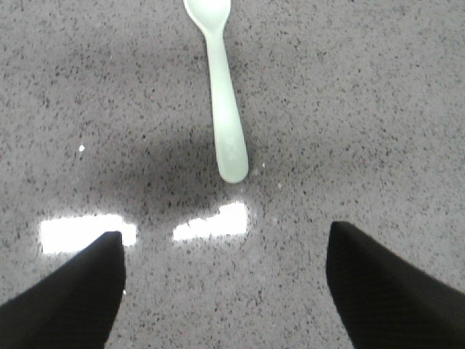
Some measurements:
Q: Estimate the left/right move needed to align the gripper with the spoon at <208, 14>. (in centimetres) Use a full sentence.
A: The lateral shift required before the jaws line up with the spoon at <208, 14> is 0.8 centimeters left.
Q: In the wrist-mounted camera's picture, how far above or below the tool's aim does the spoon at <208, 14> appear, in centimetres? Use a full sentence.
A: The end-effector-frame vertical offset from the gripper line to the spoon at <208, 14> comes out to 7.3 centimeters up.
